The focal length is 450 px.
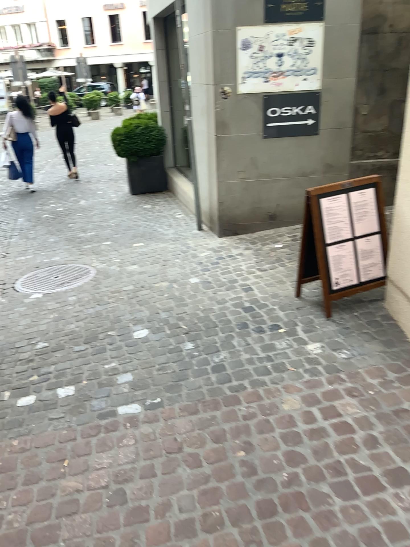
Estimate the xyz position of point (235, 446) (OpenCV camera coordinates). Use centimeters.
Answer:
(14, 80, 203)

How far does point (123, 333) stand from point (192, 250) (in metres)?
1.68

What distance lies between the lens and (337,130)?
4562 millimetres

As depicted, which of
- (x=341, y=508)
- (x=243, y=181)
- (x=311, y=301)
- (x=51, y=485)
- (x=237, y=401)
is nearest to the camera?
(x=341, y=508)

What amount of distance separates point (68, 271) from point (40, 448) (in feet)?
8.06

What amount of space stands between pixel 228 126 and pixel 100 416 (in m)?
3.19

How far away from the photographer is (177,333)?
3037 mm

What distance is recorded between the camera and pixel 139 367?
2705 mm

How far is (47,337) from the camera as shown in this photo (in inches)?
124

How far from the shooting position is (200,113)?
15.5 ft

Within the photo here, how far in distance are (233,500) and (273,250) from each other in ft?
9.37

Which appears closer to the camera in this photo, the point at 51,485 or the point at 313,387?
the point at 51,485

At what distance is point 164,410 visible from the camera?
2.32 metres

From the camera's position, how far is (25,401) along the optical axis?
2484 millimetres

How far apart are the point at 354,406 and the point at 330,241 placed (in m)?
1.13

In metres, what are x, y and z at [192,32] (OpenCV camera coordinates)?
(-0.12, -2.28, 4.41)

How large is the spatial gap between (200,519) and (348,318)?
172cm

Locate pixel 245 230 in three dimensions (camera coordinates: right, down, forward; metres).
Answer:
(0.45, -0.40, 4.94)

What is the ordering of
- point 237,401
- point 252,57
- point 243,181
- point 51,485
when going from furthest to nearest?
point 243,181 → point 252,57 → point 237,401 → point 51,485

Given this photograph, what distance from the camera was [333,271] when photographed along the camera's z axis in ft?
9.82

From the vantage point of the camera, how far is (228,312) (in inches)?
127

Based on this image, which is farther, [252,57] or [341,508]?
[252,57]

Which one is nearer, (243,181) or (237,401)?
(237,401)
